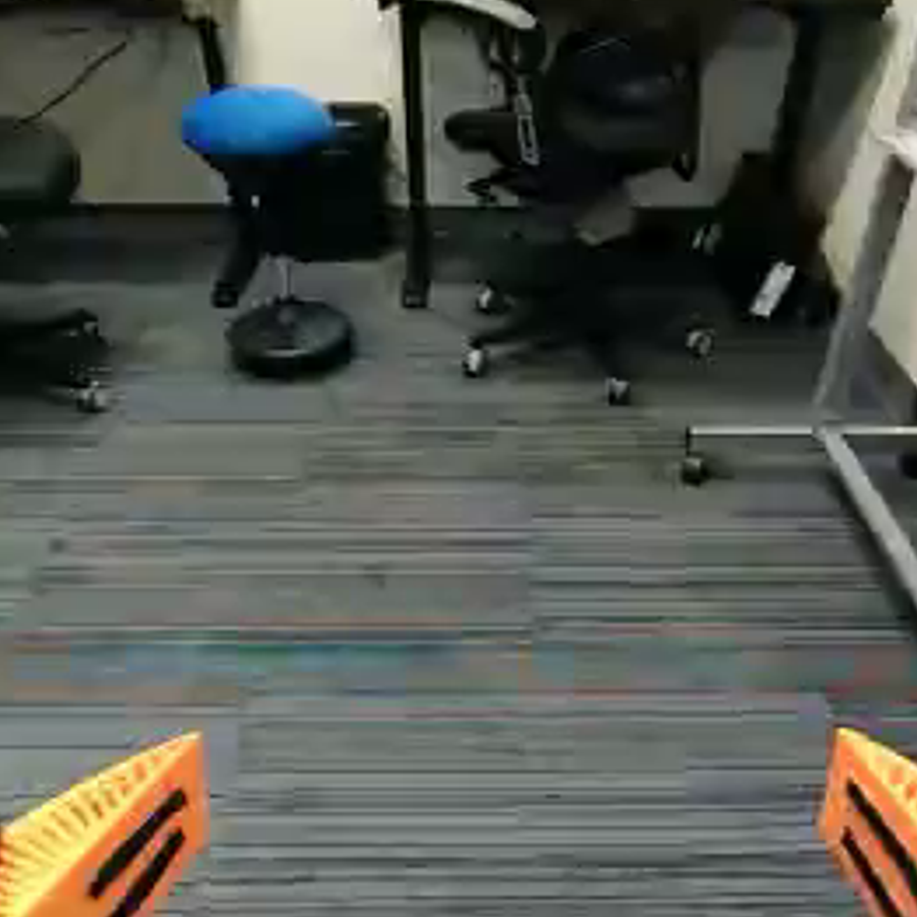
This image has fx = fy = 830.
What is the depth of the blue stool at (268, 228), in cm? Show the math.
True size ≈ 60.4 cm
Endpoints: (255, 90), (282, 375)
Size in the image = √((282 - 255)² + (375 - 90)²) = 286 px
Depth = focal length · true size / size in the image = 830 · 60.4 / 286 = 175.3 cm
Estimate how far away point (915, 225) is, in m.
1.895
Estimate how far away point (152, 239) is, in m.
2.752
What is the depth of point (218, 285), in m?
2.425
